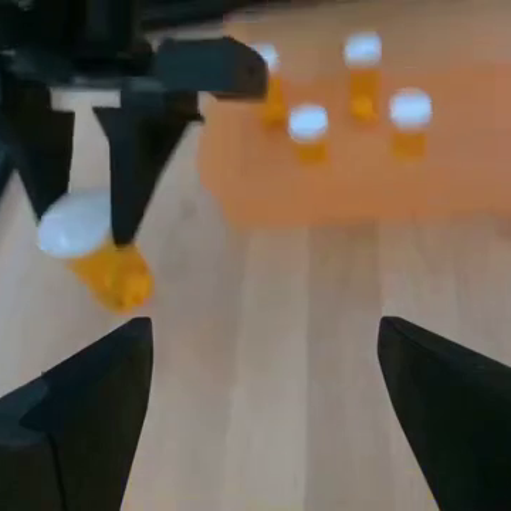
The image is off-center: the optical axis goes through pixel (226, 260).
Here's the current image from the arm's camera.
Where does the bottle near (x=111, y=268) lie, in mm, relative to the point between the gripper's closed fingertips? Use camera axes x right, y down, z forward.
[-82, -13, 177]
